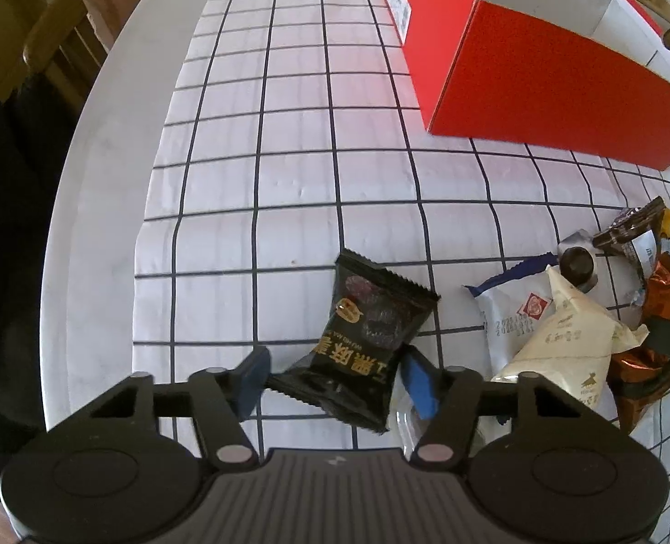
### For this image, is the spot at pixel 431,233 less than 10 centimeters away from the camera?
no

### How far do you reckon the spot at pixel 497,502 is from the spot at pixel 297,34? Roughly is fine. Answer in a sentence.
It's about 31 centimeters.

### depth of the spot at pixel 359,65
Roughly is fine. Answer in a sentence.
It's about 22 centimeters away.

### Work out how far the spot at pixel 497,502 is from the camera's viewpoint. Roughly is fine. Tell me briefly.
Somewhere near 4 centimeters.

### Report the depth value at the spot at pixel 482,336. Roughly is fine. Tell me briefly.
Maybe 17 centimeters.

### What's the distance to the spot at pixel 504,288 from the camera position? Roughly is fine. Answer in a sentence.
That's 16 centimeters.

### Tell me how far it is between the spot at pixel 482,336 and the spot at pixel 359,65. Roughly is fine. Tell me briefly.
Close to 21 centimeters.

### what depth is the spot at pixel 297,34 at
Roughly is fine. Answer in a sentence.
I'd estimate 24 centimeters.

